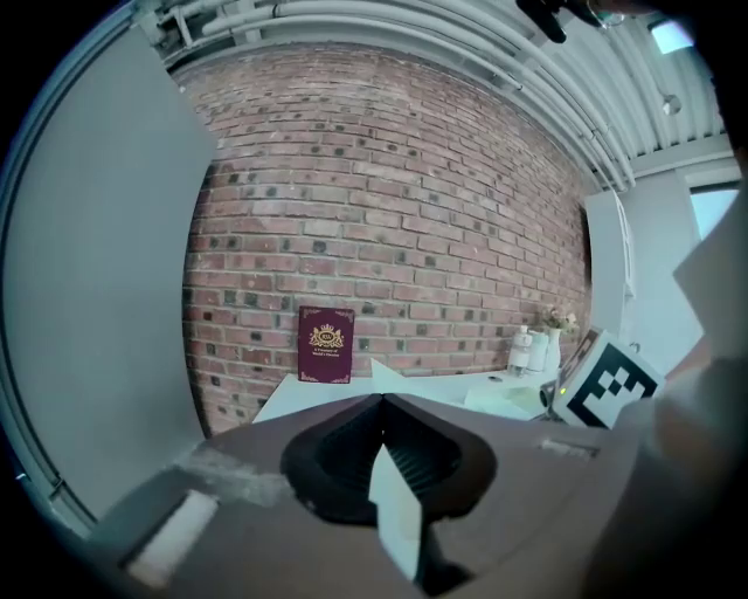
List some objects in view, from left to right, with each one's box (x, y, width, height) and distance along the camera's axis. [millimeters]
- maroon book: [298, 307, 56, 77]; 474 mm
- white bottle: [508, 325, 24, 52]; 566 mm
- white bottle: [527, 331, 22, 41]; 562 mm

